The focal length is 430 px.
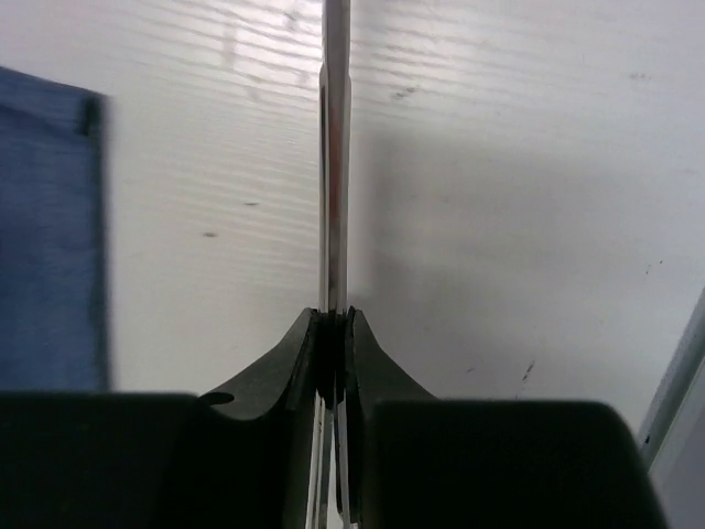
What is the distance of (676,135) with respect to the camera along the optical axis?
0.150 meters

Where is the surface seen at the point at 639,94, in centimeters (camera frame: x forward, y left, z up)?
(14.6, -9.8, 6.0)

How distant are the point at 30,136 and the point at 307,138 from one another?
0.354 feet

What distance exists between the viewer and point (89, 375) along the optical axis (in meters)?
0.197

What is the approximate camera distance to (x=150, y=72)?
156 millimetres

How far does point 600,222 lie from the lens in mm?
160

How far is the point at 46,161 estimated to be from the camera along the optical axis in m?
0.167

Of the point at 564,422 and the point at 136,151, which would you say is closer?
the point at 564,422

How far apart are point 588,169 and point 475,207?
4.2 cm

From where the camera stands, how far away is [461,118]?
15.2 centimetres

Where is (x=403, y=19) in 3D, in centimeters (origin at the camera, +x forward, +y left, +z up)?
(14.4, -1.7, 8.5)

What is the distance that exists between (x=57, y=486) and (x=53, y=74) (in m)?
0.181

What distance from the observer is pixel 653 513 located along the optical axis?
29 millimetres

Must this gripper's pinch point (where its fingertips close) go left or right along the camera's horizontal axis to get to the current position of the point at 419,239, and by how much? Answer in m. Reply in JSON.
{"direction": "right", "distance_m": 0.032}

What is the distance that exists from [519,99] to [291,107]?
80 millimetres

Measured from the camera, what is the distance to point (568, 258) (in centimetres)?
16.5

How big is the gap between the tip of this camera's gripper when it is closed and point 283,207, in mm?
49

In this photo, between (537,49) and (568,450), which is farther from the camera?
(537,49)

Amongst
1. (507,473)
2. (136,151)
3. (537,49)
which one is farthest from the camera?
(136,151)

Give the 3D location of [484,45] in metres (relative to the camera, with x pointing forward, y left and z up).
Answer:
(0.144, -0.044, 0.076)

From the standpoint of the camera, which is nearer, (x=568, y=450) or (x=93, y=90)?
(x=568, y=450)

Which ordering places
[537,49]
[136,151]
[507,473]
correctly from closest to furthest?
[507,473]
[537,49]
[136,151]

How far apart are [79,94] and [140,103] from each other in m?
0.022

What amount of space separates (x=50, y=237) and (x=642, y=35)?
0.764 ft

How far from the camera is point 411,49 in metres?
0.146

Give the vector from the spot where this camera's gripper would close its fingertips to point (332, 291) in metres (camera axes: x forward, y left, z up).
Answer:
(0.025, 0.002, 0.008)

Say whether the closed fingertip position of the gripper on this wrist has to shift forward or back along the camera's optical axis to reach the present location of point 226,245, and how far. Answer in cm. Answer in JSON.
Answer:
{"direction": "forward", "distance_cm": 2.4}
